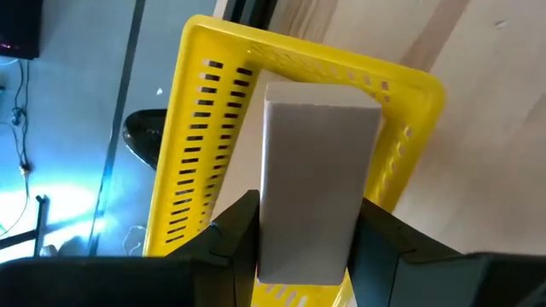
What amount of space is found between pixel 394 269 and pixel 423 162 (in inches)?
3.75

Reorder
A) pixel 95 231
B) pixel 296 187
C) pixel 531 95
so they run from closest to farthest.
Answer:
pixel 296 187, pixel 531 95, pixel 95 231

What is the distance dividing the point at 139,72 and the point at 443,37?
160.7 cm

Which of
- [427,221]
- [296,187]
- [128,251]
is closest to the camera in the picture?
[296,187]

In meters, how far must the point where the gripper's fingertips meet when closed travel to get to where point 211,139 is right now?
0.08

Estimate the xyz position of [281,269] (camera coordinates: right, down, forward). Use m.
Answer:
(0.002, 0.038, 0.091)

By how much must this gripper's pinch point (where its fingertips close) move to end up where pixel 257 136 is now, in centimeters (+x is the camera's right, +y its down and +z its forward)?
(-2.1, -3.1, 5.9)

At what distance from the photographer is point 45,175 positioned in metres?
2.19

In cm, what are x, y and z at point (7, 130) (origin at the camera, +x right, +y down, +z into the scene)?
(-235.6, -23.1, 240.5)

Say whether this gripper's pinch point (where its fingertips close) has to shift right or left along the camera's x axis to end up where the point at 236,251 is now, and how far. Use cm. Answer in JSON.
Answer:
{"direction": "left", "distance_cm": 1.9}

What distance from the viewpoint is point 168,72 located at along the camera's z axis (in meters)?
1.36

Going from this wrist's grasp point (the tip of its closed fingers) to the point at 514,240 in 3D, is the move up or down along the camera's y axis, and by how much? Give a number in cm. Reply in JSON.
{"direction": "down", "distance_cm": 2.1}

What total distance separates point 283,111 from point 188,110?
9.3cm

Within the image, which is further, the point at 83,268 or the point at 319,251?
the point at 319,251

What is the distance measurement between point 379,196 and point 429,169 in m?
0.06

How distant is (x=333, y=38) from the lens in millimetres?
155

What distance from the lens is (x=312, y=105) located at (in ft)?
0.22

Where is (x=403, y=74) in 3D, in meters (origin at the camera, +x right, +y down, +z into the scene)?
(0.041, -0.026, 0.089)

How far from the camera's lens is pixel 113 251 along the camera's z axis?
183.2 cm

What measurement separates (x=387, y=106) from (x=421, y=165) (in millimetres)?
44

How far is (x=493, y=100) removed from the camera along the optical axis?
4.92 inches

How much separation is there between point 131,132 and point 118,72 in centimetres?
164.8

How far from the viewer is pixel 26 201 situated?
7.943 feet

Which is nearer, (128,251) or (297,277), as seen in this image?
(297,277)

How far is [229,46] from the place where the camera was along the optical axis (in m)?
0.14

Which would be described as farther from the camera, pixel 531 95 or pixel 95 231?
pixel 95 231

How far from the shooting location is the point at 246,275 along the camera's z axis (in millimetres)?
76
